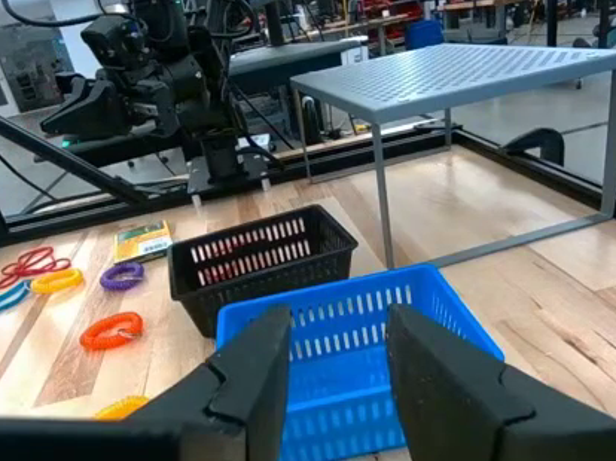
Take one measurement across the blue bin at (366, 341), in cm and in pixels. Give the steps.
Actual size: about 11.5 cm
Edges: (344, 280), (381, 450)
Apparent size = sqrt((381 - 344)^2 + (450 - 280)^2) = 174 px
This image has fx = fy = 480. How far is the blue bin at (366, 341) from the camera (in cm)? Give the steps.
Depth = focal length * actual size / apparent size = 480 * 11.5 / 174 = 31.7 cm
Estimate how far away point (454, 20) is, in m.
4.416
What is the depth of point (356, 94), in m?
0.455
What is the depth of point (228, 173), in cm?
74.0
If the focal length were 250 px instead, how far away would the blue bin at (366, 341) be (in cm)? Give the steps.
Depth = focal length * actual size / apparent size = 250 * 11.5 / 174 = 16.5 cm
